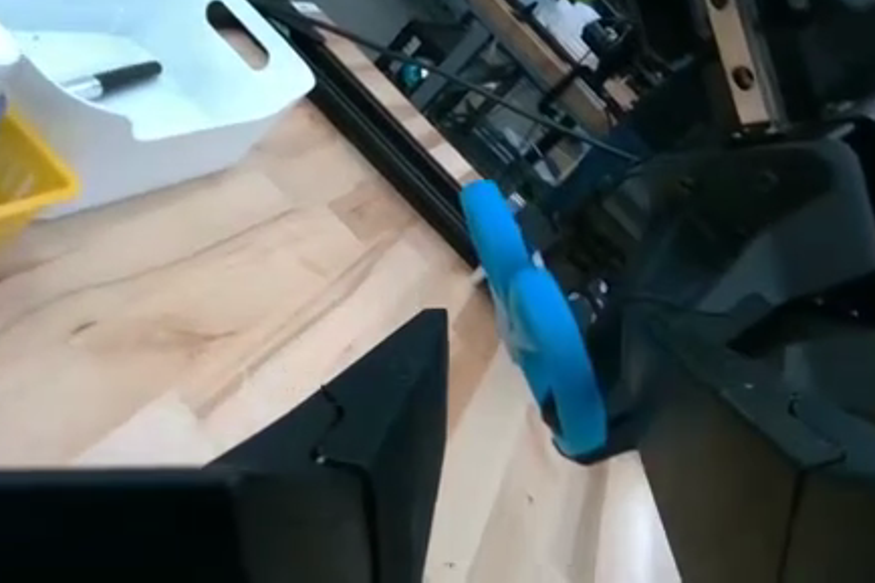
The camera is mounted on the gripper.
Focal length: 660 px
gripper approach distance the yellow tray seen at <23, 178> (centimetres): 15.7
the yellow tray seen at <23, 178> offset from gripper (L/R) (centimetres; positive means left): 19.9
